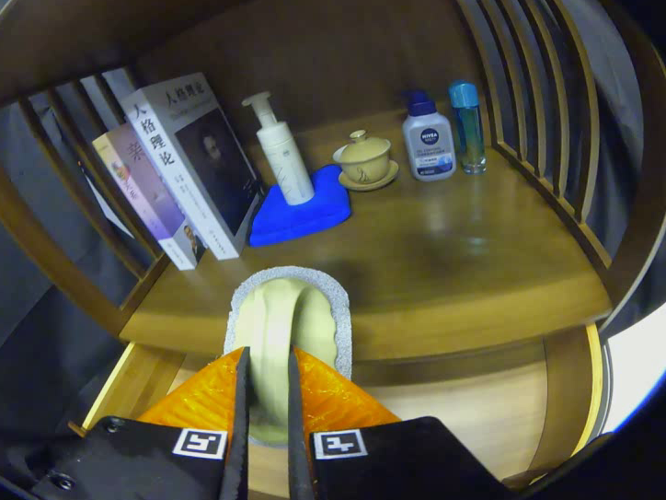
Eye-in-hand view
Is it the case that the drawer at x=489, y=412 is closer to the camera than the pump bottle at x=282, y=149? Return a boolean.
True
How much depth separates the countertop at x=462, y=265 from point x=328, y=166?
20.8 centimetres.
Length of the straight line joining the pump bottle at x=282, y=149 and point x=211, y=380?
33.5 centimetres.
